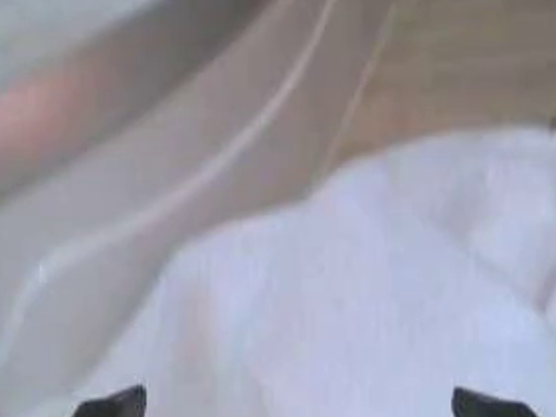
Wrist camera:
Question: I'm wondering how far pixel 40,366 is from pixel 535,4.
(A) 26.9 inches
(B) 73.9 inches
(C) 44.6 inches
Answer: (A) 26.9 inches

Question: I'm wondering how far pixel 479,200 is from pixel 527,174.
(A) 0.8 inches
(B) 1.2 inches
(C) 0.5 inches
(D) 1.9 inches
Answer: (D) 1.9 inches

Question: I'm wondering how far pixel 319,275 is from pixel 167,70.
(A) 12.2 inches
(B) 7.1 inches
Answer: (B) 7.1 inches

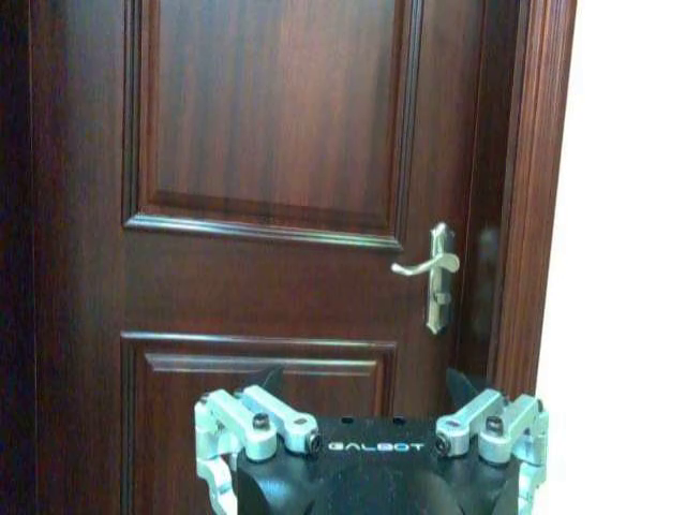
Question: I'm wondering how far pixel 163,104 is from pixel 440,42.
(A) 12.5 inches
(B) 17.5 inches
Answer: (B) 17.5 inches

Question: I'm wondering how far pixel 582,271 is from pixel 643,270.
(A) 4.4 inches
(B) 7.0 inches
Answer: (A) 4.4 inches

Question: I'm wondering how far pixel 50,325 is from pixel 295,128.
(A) 10.7 inches
(B) 16.7 inches
(C) 26.2 inches
Answer: (B) 16.7 inches

